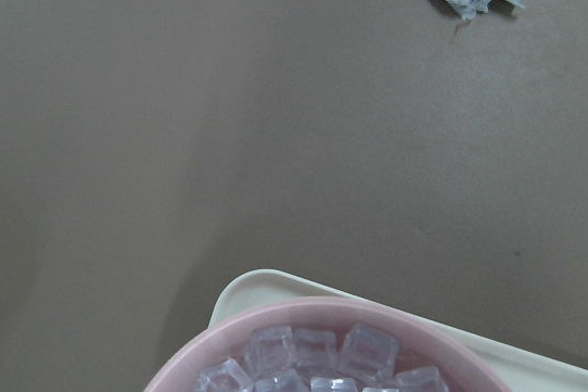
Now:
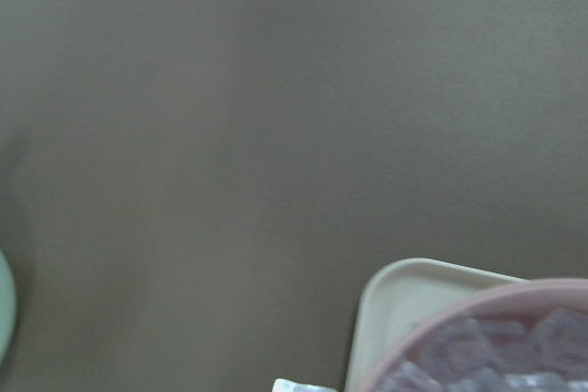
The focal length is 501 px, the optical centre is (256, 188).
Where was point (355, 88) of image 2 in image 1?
[241, 110]
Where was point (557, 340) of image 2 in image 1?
[354, 350]
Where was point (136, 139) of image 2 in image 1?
[42, 137]
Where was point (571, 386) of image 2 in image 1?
[362, 391]
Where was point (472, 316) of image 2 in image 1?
[284, 323]
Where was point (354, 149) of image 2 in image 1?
[232, 165]
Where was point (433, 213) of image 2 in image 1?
[293, 229]
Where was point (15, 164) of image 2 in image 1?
out of view
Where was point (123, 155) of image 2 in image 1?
[28, 151]
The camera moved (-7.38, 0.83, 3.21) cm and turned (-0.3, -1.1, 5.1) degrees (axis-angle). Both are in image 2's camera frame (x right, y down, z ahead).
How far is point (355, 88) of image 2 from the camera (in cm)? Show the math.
Match in image 1: (241, 110)
Lens distortion: small
Without the rotation = (241, 110) rotated by (0.3, 1.1, -5.1) degrees = (244, 109)
Disparity in x = 244 - 355 = -111 px
Pixels from centre = 244 - 256 = -12 px
Depth = (focal length * move right - pixels from centre * move ahead) / disparity = (501 * (-7.38) - (-12) * 3.21) / (-111) = (-3697.38 - (-38.52)) / (-111) = -3658.86 / (-111) = 33.0 cm
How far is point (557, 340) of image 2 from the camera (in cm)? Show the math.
Match in image 1: (354, 350)
Lens distortion: small
Without the rotation = (354, 350) rotated by (0.3, 1.1, -5.1) degrees = (378, 338)
Disparity in x = 378 - 557 = -179 px
Pixels from centre = 378 - 256 = 122 px
Depth = (focal length * move right - pixels from centre * move ahead) / disparity = (501 * (-7.38) - 122 * 3.21) / (-179) = (-3697.38 - 391.62) / (-179) = -4089 / (-179) = 22.8 cm
